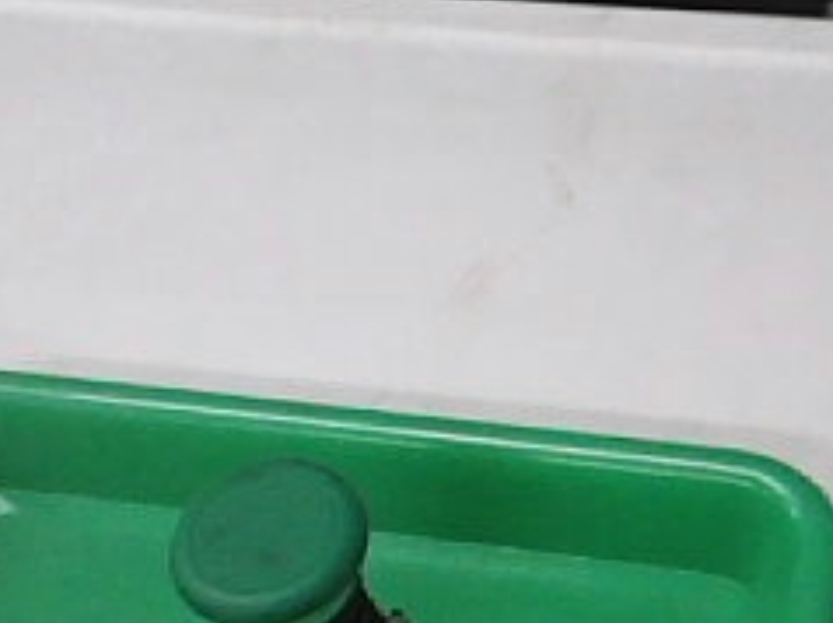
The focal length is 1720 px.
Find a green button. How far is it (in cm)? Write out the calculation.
Pixel: (271, 547)
Edge pixels: (173, 547), (365, 547)
Size in pixels = 365 - 173 = 192 px
Actual size ~ 3.7 cm
Depth = focal length * actual size / size in pixels = 1720 * 3.7 / 192 = 33.1 cm
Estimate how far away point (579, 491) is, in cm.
40.4
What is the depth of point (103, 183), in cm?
51.6
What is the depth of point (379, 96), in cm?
52.9
